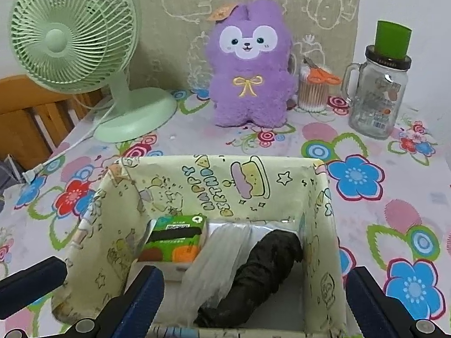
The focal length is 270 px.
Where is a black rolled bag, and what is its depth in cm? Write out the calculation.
Position in the image: (261, 275)
Edges: (236, 271), (268, 299)
Apparent span = sqrt((268 - 236)^2 + (299 - 271)^2) = 43 px
Actual span: about 3.4 cm
Depth = focal length * actual span / apparent span = 270 * 3.4 / 43 = 21.3 cm
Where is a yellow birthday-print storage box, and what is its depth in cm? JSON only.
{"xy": [212, 178], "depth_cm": 24.7}
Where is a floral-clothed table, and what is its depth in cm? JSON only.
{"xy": [412, 204], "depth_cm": 31.9}
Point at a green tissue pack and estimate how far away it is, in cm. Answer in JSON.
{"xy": [174, 242], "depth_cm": 23.6}
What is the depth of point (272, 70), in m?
0.385
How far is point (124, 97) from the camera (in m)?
0.431
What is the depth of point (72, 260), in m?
0.169
